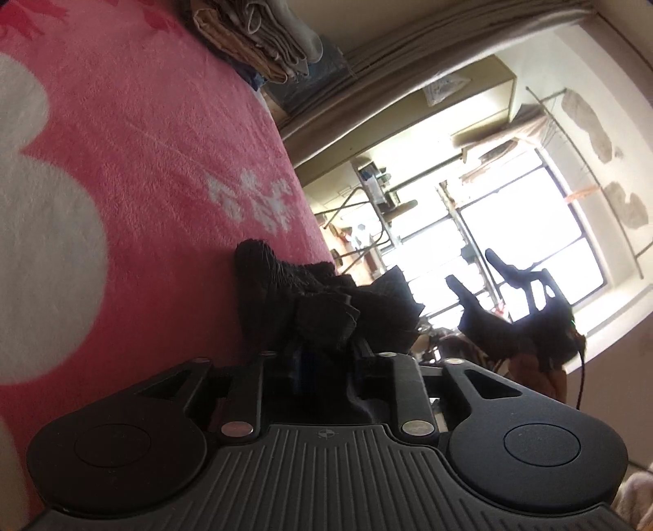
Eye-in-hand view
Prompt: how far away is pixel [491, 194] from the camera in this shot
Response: about 266.5 cm

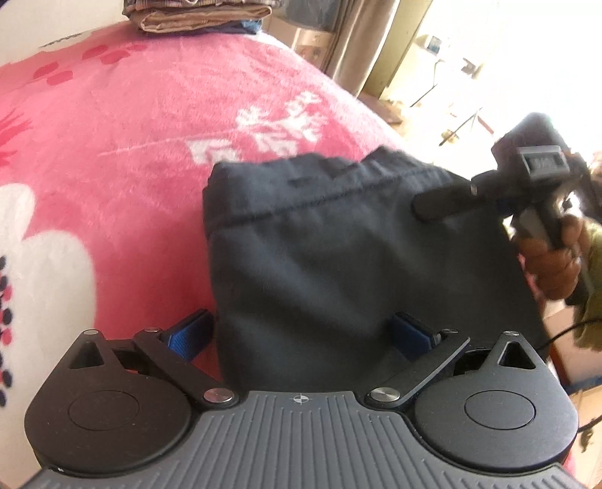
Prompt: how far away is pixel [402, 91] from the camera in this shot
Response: about 155.0 cm

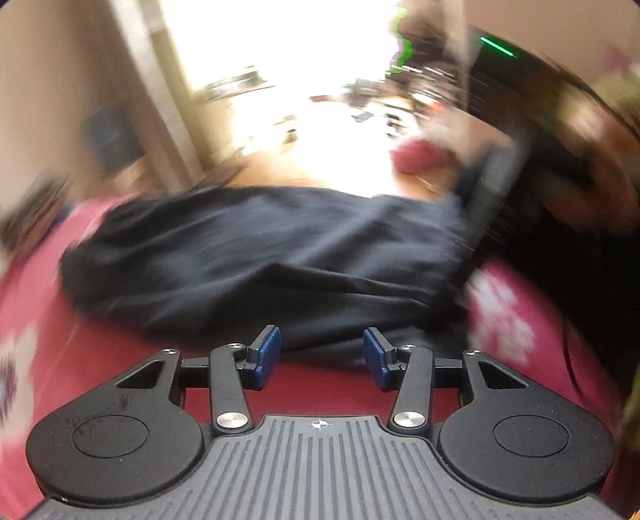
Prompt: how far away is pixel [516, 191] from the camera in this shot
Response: about 11.9 cm

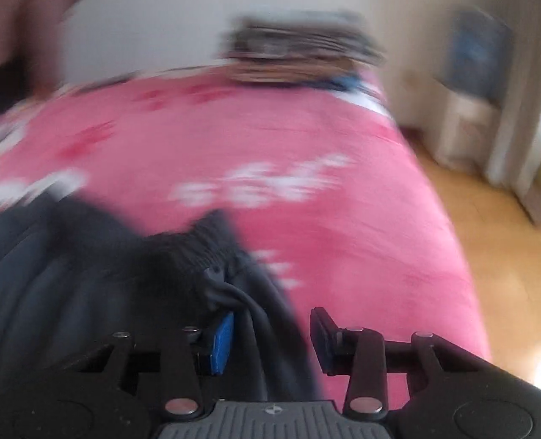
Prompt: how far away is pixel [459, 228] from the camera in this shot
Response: about 97.1 cm

